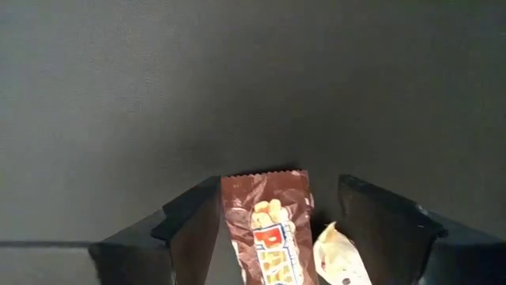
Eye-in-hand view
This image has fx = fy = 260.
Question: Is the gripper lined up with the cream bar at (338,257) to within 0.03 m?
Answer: No

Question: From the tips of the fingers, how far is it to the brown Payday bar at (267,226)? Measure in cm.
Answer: 1.9 cm

